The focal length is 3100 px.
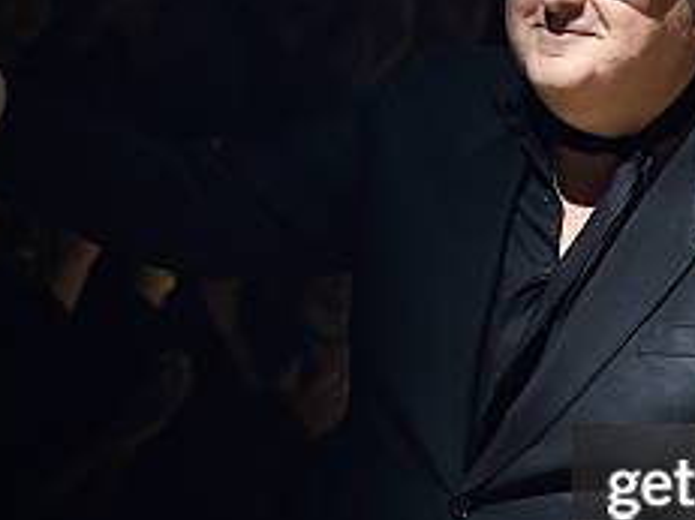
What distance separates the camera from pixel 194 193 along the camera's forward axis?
308 cm

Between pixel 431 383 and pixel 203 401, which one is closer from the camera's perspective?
pixel 431 383

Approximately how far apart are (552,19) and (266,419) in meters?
2.33

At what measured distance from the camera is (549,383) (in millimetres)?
2993

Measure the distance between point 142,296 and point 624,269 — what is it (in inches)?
81.7

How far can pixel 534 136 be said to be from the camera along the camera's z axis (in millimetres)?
3082

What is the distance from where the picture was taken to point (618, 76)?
3.00m

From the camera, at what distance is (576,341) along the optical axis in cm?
299

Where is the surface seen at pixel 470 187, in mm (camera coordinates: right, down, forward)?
(122, -72, 3082)

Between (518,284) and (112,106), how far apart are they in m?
2.02

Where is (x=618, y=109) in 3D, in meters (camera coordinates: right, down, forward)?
(0.26, -0.15, 3.03)

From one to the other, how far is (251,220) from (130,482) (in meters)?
1.86

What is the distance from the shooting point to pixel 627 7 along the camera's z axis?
2957 mm

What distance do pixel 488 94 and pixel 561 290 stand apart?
0.24 m

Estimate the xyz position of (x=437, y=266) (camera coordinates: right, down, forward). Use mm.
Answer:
(89, 6, 3066)

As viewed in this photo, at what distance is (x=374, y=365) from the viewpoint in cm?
310

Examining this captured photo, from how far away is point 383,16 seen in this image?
216 inches

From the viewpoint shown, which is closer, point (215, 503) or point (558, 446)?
point (558, 446)

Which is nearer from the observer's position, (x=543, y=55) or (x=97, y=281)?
(x=543, y=55)

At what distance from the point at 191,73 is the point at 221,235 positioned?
2.02 metres

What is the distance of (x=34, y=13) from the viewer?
4798 millimetres
